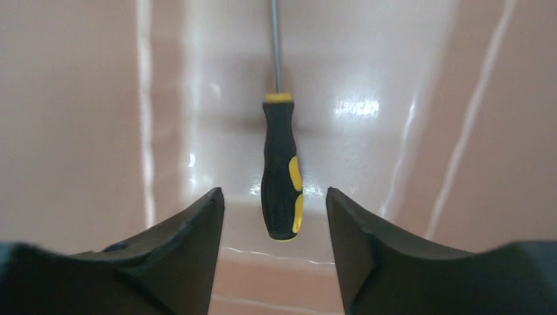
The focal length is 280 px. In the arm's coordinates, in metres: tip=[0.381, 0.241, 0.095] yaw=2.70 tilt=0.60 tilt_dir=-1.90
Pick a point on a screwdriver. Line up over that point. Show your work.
Screwdriver: at (281, 178)
Going straight down, the gripper lands at: (282, 169)
Error right in the image ≈ 0.000 m
Error up in the image ≈ -0.007 m
Image right, in the arm's axes = (cos(yaw), sin(yaw)) = (cos(2.70), sin(2.70)) = (-0.904, 0.427)
Image up, in the arm's axes = (-sin(yaw), cos(yaw)) = (-0.427, -0.904)
Move = error right × image right + error up × image up = 0.000 × (-0.904, 0.427) + (-0.007) × (-0.427, -0.904) = (0.003, 0.006) m
New position = tip + move = (0.381, 0.241) + (0.003, 0.006) = (0.384, 0.247) m
Distance to move = √(0.003² + 0.006²) = 0.007 m
Lined up to begin with (within 0.02 m)? 0.007 < 0.02, so yes
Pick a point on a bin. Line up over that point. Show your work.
Bin: at (79, 131)
Going straight down, the gripper lands at: (282, 169)
Error right in the image ≈ -0.166 m
Error up in the image ≈ 0.018 m
Image right, in the arm's axes = (cos(yaw), sin(yaw)) = (cos(2.70), sin(2.70)) = (-0.904, 0.427)
Image up, in the arm's axes = (-sin(yaw), cos(yaw)) = (-0.427, -0.904)
Move = error right × image right + error up × image up = -0.166 × (-0.904, 0.427) + 0.018 × (-0.427, -0.904) = (0.142, -0.087) m
New position = tip + move = (0.381, 0.241) + (0.142, -0.087) = (0.523, 0.154) m
Distance to move = √(0.142² + (-0.087)²) = 0.167 m
Lined up to begin with (within 0.02 m)? 0.167 ≥ 0.02, so no
